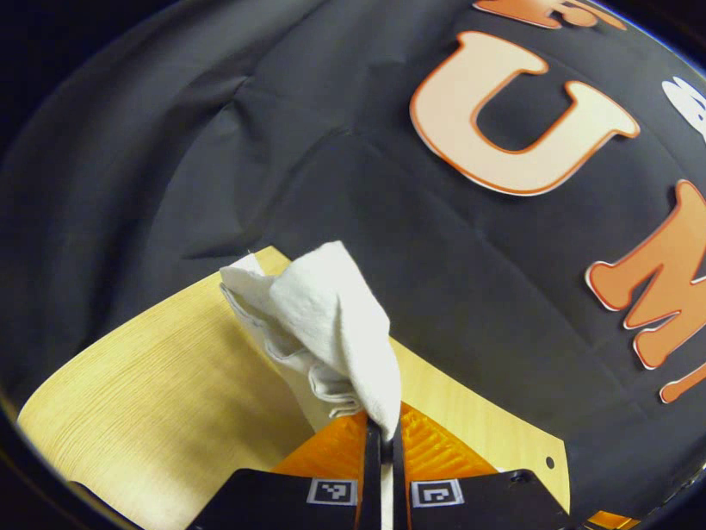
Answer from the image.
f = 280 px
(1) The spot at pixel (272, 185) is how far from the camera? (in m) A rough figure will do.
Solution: around 0.49 metres
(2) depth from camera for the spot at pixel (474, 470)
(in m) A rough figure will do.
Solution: around 0.06 metres
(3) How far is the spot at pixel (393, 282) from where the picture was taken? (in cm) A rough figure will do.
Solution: around 53 centimetres
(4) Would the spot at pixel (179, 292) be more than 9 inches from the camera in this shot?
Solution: yes
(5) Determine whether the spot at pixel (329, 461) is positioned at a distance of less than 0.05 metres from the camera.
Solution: no
